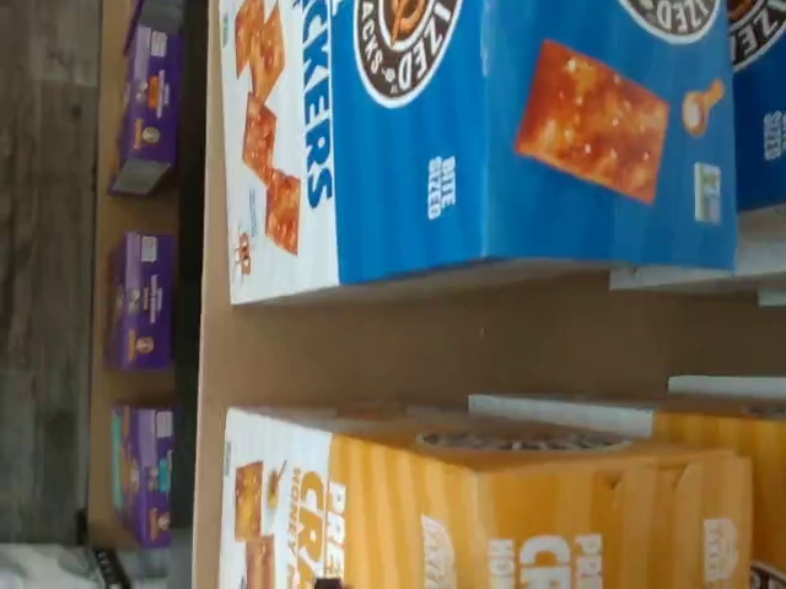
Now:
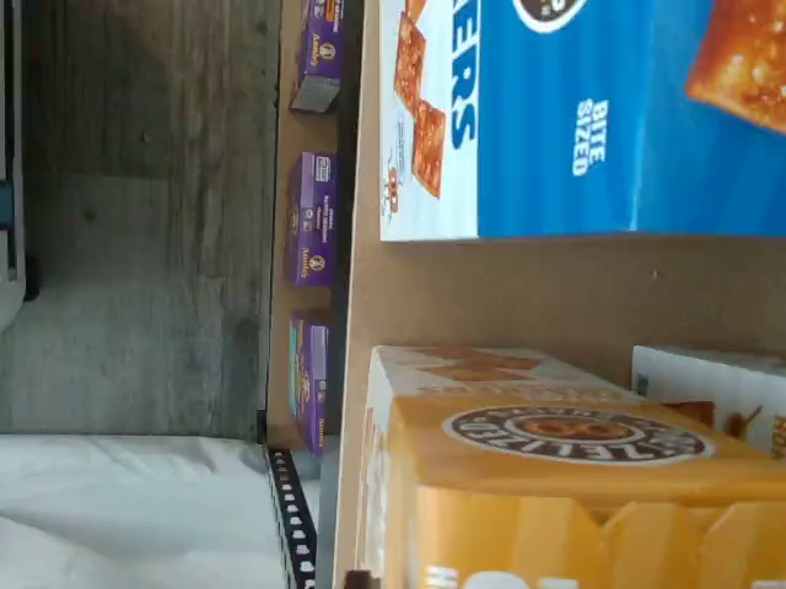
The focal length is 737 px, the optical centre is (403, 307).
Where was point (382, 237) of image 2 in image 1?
[233, 300]
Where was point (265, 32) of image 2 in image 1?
[80, 118]
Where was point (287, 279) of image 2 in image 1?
[111, 365]
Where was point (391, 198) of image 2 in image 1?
[242, 261]
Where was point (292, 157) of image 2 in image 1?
[113, 239]
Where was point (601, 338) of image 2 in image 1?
[440, 389]
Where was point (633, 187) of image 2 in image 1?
[481, 222]
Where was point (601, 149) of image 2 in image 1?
[451, 195]
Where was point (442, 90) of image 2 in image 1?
[296, 158]
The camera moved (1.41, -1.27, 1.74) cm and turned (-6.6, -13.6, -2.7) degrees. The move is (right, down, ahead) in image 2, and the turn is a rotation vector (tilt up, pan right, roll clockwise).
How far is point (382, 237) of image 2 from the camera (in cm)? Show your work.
In image 1: (233, 300)
Lens distortion: small
Without the rotation = (233, 300) rotated by (6.6, 13.6, 2.7) degrees = (413, 212)
Shift in x = 413 - 382 = 31 px
Pixels from centre = 413 - 403 = 10 px
Depth = (focal length × move right - pixels from centre × move ahead) / shift = (737 × 1.41 - 10 × 1.74) / 31 = (1039.17 - 17.4) / 31 = 1021.77 / 31 = 33.0 cm
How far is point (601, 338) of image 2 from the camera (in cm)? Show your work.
In image 1: (440, 389)
Lens distortion: small
Without the rotation = (440, 389) rotated by (6.6, 13.6, 2.7) degrees = (618, 311)
Shift in y = 311 - 338 = -27 px
Pixels from centre = 311 - 307 = 4 px
Depth = (focal length × move down - pixels from centre × move ahead) / shift = (737 × (-1.27) - 4 × 1.74) / (-27) = (-935.99 - 6.96) / (-27) = -942.95 / (-27) = 34.9 cm
